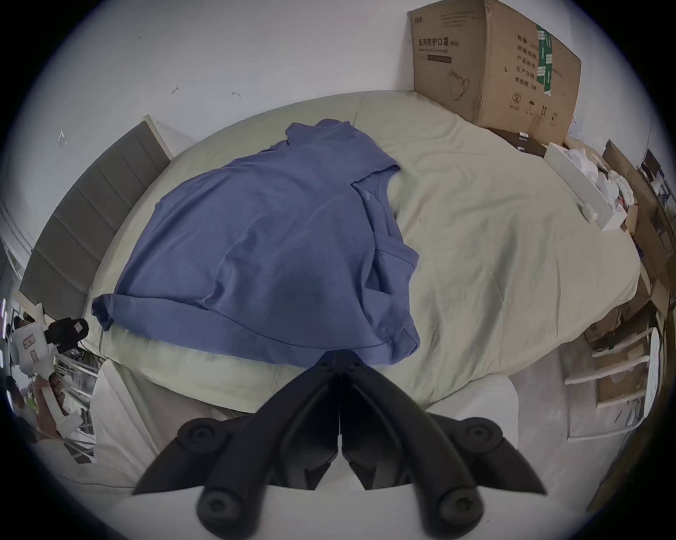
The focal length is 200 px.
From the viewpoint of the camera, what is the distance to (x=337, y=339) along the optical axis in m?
0.177

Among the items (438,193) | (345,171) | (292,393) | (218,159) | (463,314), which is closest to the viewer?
(292,393)

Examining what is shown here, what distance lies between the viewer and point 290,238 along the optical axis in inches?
9.89

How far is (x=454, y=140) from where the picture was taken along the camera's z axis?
13.61 inches

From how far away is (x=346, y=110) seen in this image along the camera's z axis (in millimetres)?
534

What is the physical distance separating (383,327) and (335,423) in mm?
107

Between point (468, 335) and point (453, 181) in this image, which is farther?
point (453, 181)

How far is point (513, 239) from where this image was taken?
0.655 feet

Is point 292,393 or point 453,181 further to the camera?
point 453,181

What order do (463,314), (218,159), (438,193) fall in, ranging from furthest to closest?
(218,159) > (438,193) > (463,314)

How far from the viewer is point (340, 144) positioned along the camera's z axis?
1.131 feet

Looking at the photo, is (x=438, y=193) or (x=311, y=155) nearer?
(x=438, y=193)

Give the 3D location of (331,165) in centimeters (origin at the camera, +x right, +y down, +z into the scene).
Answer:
(-1.0, -18.1, 31.4)

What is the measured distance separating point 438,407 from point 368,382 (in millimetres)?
122

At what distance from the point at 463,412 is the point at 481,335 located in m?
0.075

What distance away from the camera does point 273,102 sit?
761 mm

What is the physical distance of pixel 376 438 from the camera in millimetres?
58

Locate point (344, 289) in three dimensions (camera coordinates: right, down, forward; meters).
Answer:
(0.006, 0.019, 0.201)

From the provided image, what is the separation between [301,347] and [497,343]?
19.7cm

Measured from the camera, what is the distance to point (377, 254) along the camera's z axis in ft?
0.688

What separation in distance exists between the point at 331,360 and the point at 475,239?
0.731 ft

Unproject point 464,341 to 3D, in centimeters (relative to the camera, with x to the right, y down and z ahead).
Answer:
(12.0, 6.7, 15.6)

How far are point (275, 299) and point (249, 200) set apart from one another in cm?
20.0
